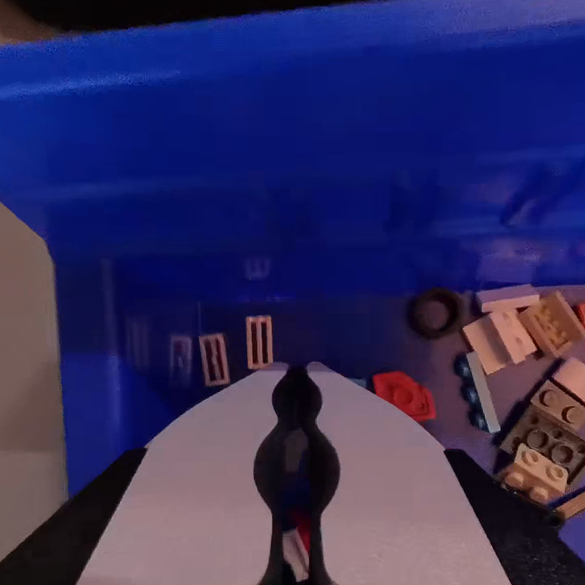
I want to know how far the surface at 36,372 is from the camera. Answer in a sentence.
Seen from the camera, the surface at 36,372 lies at a depth of 170 mm.
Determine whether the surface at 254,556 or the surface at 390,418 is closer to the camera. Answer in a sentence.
In this photo, of the surface at 254,556 and the surface at 390,418, the one closer to the camera is the surface at 254,556.
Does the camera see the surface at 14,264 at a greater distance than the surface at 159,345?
Yep
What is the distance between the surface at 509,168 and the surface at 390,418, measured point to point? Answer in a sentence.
The surface at 390,418 lies at a distance from the surface at 509,168 of about 50 mm.
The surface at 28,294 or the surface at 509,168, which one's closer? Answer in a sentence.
Comparing the surface at 509,168 with the surface at 28,294, the nearer to the camera is the surface at 509,168.
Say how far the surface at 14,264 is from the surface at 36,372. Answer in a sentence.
The distance of the surface at 14,264 from the surface at 36,372 is about 37 mm.
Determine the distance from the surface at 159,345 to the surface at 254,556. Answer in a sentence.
The surface at 159,345 and the surface at 254,556 sit about 77 mm from each other.
